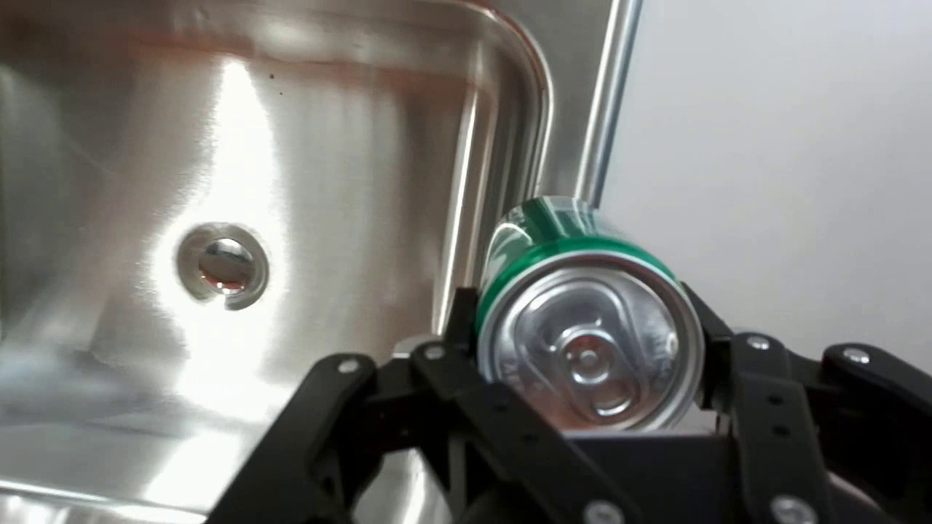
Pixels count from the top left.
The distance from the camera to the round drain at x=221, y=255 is 39.4 cm.
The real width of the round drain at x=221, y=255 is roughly 6.7 cm.
